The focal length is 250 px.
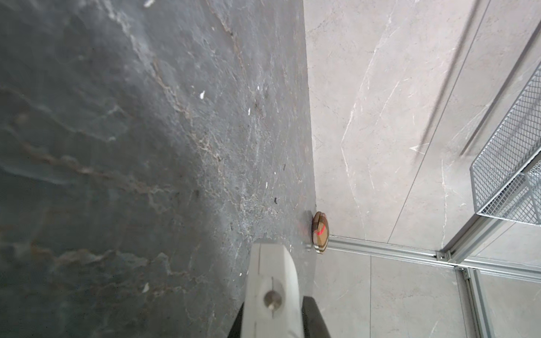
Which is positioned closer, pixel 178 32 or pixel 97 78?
pixel 97 78

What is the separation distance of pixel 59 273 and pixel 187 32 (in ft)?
0.296

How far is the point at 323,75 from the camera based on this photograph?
417 mm

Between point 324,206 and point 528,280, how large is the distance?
0.647 m

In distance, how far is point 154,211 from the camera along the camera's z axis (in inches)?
3.73

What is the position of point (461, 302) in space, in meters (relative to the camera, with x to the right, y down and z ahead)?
(0.570, 0.372, 0.712)

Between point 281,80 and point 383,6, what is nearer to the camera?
point 281,80

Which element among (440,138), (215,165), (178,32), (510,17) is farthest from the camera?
(440,138)

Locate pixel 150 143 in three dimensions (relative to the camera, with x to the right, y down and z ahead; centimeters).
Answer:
(-4.3, -0.8, 9.1)

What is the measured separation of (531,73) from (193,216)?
48.2 centimetres

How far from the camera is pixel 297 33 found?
0.970ft

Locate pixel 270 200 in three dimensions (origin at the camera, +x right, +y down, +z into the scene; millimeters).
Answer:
(1, 29, 241)

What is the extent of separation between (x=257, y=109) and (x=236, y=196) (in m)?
0.064

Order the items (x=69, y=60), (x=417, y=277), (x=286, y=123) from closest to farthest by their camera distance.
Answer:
(x=69, y=60), (x=286, y=123), (x=417, y=277)

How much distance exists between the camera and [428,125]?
1.454ft

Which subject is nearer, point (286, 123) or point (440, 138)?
point (286, 123)

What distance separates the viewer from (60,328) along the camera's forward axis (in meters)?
0.066

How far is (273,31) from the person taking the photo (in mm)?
214

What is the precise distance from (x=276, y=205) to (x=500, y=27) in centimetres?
35.8

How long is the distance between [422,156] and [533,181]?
0.570ft

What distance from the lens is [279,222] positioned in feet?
0.917

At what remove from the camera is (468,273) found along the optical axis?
733mm

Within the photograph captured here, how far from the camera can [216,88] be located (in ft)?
0.431
